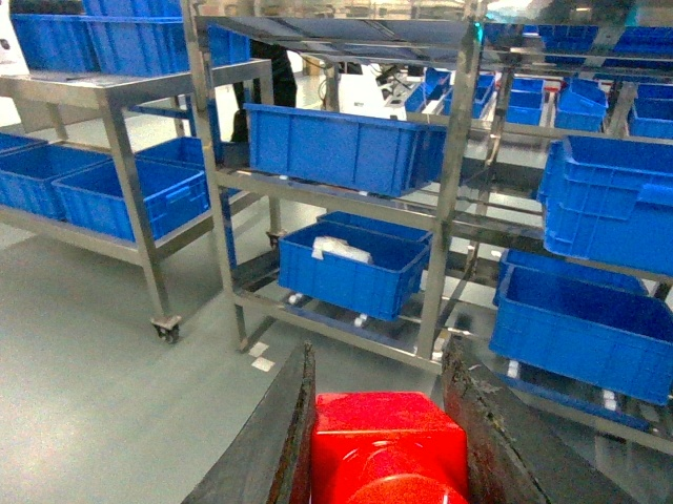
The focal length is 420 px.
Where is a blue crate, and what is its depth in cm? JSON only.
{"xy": [374, 289], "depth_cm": 126.9}
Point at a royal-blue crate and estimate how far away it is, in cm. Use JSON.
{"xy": [174, 189], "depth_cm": 142.5}
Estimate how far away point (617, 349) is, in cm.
102.5
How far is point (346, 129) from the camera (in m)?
1.029
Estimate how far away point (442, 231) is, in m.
0.951
